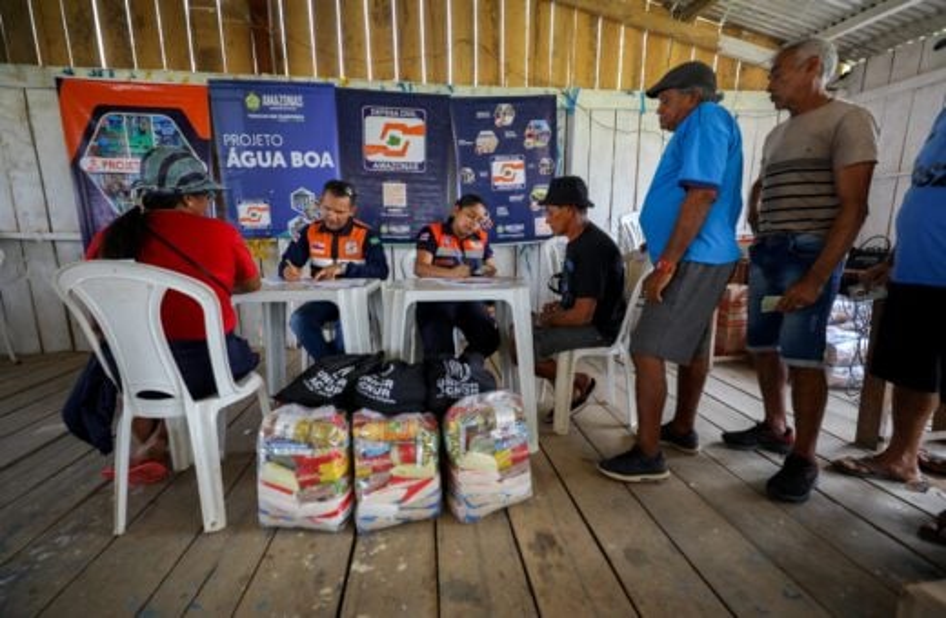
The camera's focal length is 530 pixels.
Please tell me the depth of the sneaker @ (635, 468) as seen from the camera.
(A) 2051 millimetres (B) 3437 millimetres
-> A
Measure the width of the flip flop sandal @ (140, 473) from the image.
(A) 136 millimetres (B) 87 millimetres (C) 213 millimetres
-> B
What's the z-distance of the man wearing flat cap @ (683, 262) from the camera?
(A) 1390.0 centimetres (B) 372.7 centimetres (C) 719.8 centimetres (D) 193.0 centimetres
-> D
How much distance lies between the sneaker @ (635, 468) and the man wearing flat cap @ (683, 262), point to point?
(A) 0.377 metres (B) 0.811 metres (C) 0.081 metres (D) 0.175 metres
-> B
